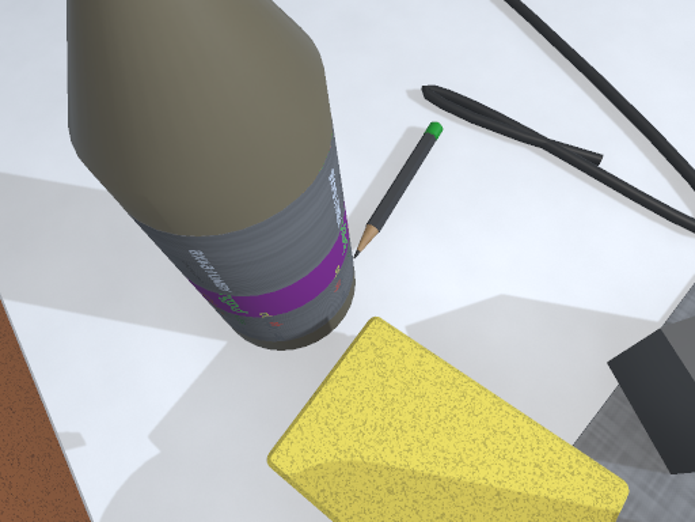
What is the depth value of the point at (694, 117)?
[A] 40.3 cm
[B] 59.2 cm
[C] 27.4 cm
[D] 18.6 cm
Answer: [C] 27.4 cm
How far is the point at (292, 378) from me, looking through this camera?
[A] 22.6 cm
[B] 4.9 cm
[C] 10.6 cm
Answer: [A] 22.6 cm
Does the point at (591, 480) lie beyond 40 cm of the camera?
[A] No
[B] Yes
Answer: [A] No
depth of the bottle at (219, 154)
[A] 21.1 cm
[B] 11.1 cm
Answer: [B] 11.1 cm
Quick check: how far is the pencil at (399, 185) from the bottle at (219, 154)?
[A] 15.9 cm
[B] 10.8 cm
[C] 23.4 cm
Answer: [A] 15.9 cm
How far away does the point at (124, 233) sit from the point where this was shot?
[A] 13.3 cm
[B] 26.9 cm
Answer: [B] 26.9 cm
